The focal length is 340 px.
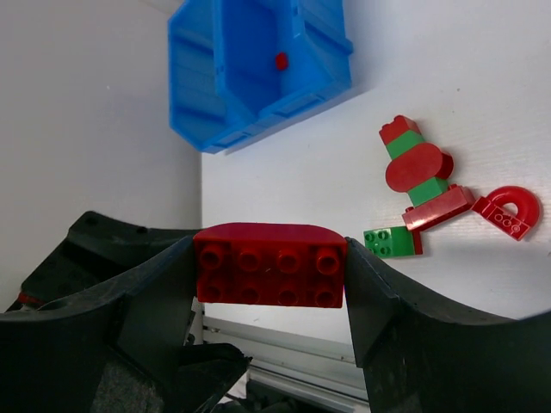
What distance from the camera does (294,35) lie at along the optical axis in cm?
36.6

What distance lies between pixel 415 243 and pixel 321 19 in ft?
0.941

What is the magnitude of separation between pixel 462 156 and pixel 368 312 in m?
0.299

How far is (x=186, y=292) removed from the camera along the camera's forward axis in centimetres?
12.9

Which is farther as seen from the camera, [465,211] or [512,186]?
[465,211]

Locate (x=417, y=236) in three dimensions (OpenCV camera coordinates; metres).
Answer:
(0.143, 0.034, 0.360)

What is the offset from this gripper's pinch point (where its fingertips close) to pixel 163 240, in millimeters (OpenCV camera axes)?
(-64, 2, 49)

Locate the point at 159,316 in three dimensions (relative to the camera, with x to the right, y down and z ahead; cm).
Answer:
(-3.7, 3.4, 10.2)

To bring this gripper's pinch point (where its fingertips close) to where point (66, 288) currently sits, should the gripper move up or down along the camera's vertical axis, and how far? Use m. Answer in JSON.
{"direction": "down", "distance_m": 0.028}

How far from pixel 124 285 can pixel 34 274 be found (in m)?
0.131

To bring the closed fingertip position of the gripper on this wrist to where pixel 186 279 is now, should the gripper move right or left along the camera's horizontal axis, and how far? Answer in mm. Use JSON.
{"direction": "left", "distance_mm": 31}

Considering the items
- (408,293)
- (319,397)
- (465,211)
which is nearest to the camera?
(408,293)

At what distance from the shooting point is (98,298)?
8.2 centimetres

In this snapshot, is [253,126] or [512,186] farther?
[253,126]

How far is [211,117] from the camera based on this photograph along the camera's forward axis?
0.618 m

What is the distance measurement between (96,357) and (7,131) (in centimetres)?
63.0

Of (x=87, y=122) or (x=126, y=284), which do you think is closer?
(x=126, y=284)

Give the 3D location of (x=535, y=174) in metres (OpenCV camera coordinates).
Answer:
(0.225, -0.027, 0.298)

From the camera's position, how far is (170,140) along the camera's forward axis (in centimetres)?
71.7

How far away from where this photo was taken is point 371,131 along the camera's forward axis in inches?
16.50

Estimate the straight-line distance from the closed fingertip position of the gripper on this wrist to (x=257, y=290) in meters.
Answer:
0.021

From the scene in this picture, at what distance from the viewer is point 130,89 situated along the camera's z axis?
67.5 cm

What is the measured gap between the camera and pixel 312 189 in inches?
18.93

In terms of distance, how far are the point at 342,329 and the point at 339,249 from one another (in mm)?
337

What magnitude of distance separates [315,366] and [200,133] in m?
0.418

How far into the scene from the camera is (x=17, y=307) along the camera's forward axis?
17.9 cm

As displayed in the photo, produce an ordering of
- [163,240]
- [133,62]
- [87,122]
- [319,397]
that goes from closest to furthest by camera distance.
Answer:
[163,240]
[319,397]
[87,122]
[133,62]
